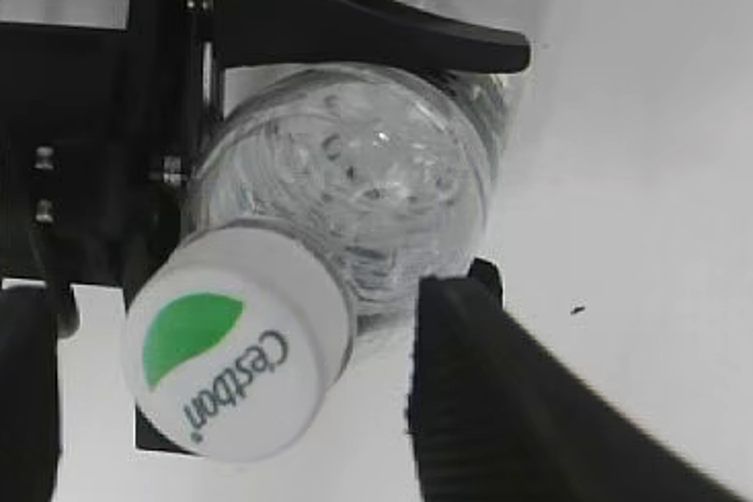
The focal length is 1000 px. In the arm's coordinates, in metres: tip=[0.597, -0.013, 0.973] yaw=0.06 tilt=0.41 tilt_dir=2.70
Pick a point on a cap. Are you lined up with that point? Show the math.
Cap: at (236, 341)
Going straight down, the gripper lands at: (281, 302)
Gap right in the image ≈ -0.006 m
Gap up in the image ≈ -0.006 m
Image right, in the arm's axes = (cos(yaw), sin(yaw)) = (cos(0.06), sin(0.06)) = (0.998, 0.060)
Image up, in the arm's axes = (-sin(yaw), cos(yaw)) = (-0.060, 0.998)
Move = gap right × image right + gap up × image up = -0.006 × (0.998, 0.060) + (-0.006) × (-0.060, 0.998) = (-0.006, -0.006) m
New position = tip + move = (0.597, -0.013) + (-0.006, -0.006) = (0.591, -0.019) m
Length of the move = √((-0.006)² + (-0.006)²) = 0.008 m
Lined up (within 0.02 m)? 0.008 < 0.02, so yes
